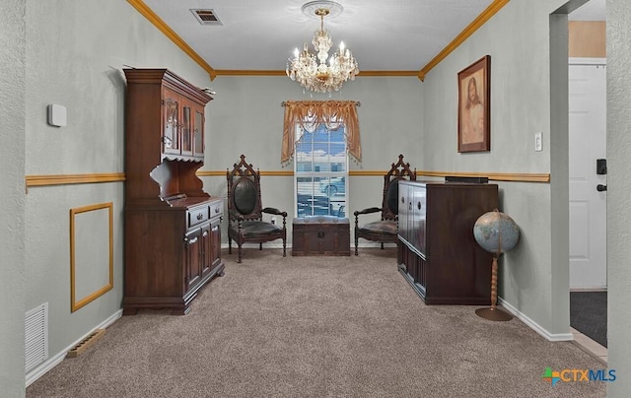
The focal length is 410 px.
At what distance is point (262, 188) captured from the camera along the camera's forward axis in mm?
6727

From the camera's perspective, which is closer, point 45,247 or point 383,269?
point 45,247

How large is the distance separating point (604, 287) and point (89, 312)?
4676mm

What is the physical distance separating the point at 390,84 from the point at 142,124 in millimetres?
4345

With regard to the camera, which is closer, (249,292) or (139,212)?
(139,212)

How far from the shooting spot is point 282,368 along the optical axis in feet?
8.16

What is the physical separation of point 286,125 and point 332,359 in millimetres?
4606

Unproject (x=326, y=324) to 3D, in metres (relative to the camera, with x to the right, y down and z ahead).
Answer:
(0.09, 1.00, 3.25)

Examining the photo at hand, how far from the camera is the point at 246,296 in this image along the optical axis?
4.04m

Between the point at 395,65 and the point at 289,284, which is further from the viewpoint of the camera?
the point at 395,65

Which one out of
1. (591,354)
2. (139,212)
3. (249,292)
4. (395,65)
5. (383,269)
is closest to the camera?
(591,354)

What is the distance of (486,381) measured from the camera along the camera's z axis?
2.32 metres

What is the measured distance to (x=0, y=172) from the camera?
104 cm

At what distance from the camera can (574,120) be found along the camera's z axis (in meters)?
3.95

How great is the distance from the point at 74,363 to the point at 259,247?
3977mm

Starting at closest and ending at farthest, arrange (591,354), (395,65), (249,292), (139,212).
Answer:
(591,354), (139,212), (249,292), (395,65)

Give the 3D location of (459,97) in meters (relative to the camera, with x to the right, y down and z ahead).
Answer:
(1.72, -1.22, 4.87)

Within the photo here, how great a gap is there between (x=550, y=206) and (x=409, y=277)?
1850mm

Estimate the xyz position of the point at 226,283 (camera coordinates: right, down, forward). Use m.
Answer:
(-0.98, 0.93, 4.50)

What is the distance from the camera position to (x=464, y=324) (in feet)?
10.7

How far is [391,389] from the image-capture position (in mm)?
2234

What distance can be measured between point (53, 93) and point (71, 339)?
5.37ft

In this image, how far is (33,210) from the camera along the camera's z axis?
239cm
